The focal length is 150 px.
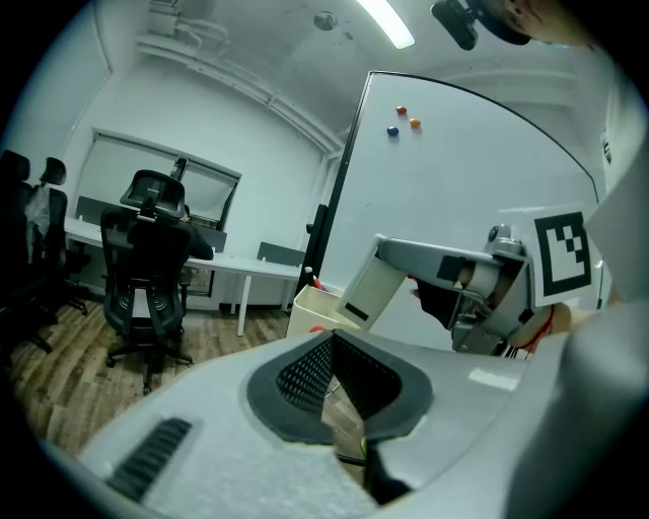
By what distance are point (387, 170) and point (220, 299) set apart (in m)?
2.317

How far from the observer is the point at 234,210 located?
1.747 meters

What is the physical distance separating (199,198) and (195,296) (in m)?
1.282

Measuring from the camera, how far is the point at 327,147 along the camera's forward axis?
2190 mm

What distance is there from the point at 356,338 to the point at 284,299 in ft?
8.244

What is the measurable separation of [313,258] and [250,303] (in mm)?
2179

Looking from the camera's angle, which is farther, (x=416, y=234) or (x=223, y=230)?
(x=223, y=230)

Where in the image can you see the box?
[307, 309]

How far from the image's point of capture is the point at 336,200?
0.329 meters

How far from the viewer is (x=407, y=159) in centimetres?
29.1

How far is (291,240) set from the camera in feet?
7.740

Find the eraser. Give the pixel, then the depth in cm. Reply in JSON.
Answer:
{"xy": [370, 288], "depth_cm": 17.1}

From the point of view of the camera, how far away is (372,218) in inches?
12.06

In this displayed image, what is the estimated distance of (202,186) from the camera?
5.090 feet

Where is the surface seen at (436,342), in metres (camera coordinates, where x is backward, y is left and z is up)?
(-0.249, -0.223, -0.177)

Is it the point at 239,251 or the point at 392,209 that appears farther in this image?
the point at 239,251

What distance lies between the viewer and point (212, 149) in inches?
53.78

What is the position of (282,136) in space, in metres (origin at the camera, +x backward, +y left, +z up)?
(-1.887, 0.673, 1.782)

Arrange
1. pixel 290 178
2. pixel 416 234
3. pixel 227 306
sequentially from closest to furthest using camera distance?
pixel 416 234 → pixel 227 306 → pixel 290 178
